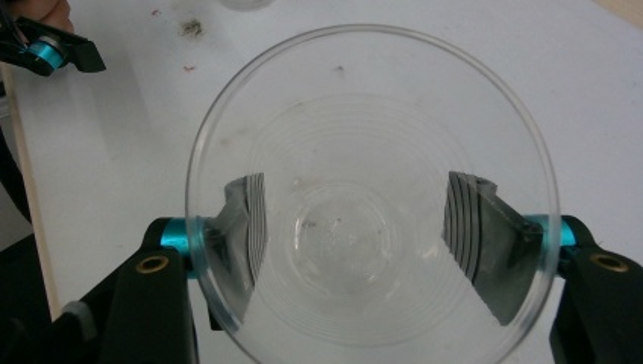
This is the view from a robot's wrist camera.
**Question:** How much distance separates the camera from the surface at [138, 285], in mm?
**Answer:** Roughly 58 millimeters.

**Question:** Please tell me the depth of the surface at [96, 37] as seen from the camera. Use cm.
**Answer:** Roughly 32.8 centimeters.

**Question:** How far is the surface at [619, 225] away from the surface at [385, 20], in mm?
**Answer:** Roughly 246 millimeters.

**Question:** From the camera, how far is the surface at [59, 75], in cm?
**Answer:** Roughly 30.6 centimeters.

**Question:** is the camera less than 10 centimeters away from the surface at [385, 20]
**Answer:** Nope.

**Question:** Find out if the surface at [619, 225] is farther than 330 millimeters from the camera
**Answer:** Nope.

